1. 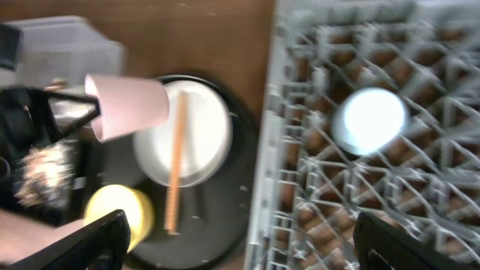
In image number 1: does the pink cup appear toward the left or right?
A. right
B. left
B
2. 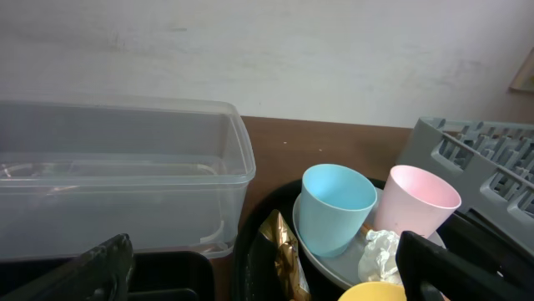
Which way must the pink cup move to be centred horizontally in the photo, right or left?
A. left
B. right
A
